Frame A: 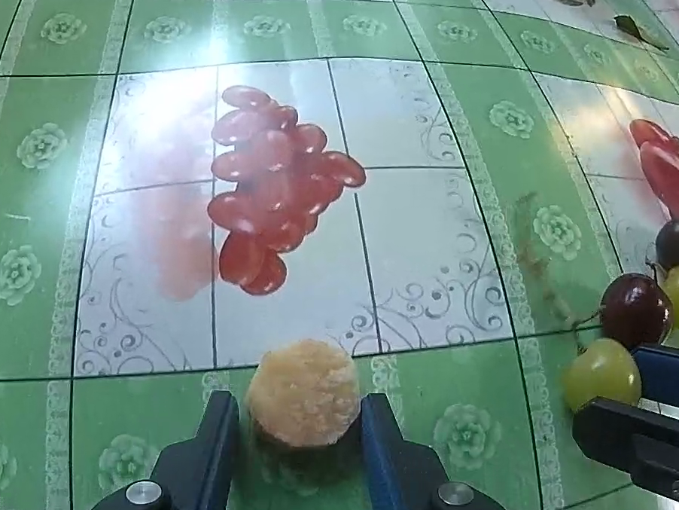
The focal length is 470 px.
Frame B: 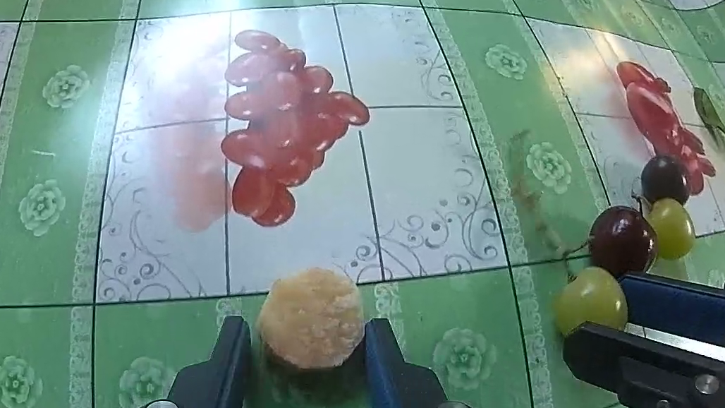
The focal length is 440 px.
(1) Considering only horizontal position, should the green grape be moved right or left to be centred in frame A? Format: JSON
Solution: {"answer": "left"}
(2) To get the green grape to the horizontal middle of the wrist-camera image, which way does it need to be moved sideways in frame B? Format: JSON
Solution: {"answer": "left"}
